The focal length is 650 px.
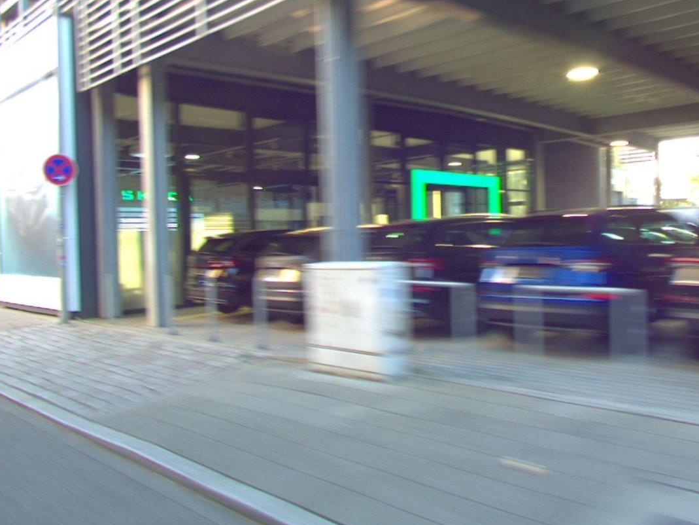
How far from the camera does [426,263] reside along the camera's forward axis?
8.38 meters

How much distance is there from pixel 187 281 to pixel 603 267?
8.52m

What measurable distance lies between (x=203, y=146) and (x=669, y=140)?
59.2ft

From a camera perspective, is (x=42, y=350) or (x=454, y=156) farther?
(x=454, y=156)

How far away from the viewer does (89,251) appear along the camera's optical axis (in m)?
14.0

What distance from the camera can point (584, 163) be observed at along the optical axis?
26439 mm

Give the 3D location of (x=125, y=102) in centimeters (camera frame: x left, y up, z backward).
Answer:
(546, 385, -1701)

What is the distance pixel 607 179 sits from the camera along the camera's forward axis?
2674 centimetres

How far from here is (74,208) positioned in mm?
13740

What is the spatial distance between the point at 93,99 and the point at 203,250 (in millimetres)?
3840

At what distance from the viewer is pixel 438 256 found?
8.42 m

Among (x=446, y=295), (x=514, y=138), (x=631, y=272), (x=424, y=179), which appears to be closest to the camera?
(x=631, y=272)

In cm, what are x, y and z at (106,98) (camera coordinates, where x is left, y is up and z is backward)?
(474, 317, -1372)

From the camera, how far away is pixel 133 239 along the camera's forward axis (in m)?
14.5

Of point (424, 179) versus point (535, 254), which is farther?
point (424, 179)

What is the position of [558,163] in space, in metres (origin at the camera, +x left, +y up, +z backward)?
(-8.31, 3.81, -25.01)

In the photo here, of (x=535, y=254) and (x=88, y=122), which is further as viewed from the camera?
(x=88, y=122)

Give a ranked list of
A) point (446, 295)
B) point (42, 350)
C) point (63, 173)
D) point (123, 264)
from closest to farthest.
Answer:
point (446, 295) < point (42, 350) < point (63, 173) < point (123, 264)

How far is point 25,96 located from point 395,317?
12.5 metres

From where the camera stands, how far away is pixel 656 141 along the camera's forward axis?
81.9ft

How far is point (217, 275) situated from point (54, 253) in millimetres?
4167

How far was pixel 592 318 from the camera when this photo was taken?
6.41m

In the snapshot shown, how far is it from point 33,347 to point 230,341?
3282 mm
